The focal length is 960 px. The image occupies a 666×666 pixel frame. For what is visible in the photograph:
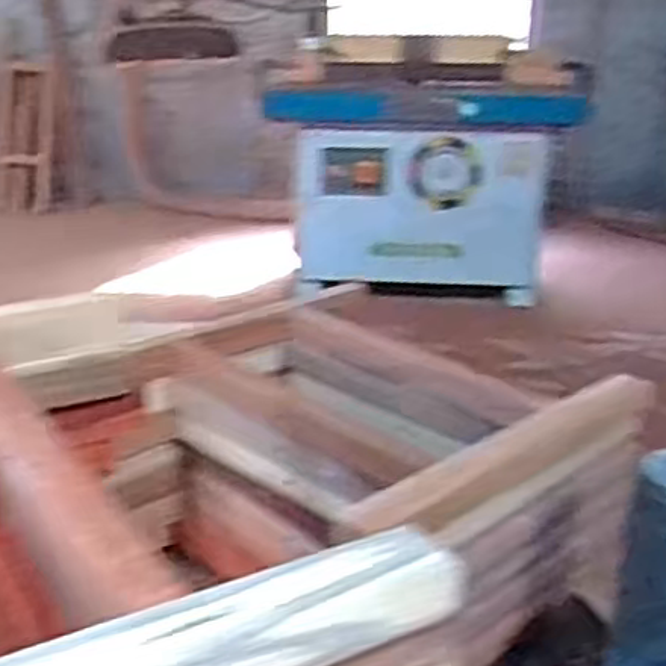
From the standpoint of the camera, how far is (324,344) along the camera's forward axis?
0.851 m

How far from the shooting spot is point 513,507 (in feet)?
2.173

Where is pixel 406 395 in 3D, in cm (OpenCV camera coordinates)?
(6.2, 5.4, 81.6)

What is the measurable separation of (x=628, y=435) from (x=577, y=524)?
0.079 m

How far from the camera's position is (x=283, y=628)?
292 mm

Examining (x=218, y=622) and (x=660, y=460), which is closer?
(x=218, y=622)

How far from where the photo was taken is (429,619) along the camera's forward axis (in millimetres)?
320

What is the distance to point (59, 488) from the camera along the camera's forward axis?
360 millimetres

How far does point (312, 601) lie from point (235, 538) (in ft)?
1.758

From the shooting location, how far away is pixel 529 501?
2.227 feet

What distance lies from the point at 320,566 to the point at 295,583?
0.012 metres

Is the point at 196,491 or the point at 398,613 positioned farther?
the point at 196,491

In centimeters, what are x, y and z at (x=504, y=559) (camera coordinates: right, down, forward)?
(12.1, 16.0, 67.6)

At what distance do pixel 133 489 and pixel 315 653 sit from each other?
561 millimetres

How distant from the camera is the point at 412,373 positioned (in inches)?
31.76

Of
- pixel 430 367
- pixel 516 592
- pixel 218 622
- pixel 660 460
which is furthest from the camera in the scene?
pixel 430 367

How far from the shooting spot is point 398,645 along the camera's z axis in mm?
318

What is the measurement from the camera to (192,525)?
843 millimetres

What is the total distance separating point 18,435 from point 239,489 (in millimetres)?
405

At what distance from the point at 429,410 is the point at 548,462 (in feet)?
0.488

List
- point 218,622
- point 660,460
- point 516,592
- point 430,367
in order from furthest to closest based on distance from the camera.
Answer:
1. point 430,367
2. point 516,592
3. point 660,460
4. point 218,622

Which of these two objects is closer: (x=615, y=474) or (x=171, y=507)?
(x=615, y=474)

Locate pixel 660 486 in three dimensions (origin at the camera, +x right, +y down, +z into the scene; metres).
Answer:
(0.209, 0.098, 0.614)
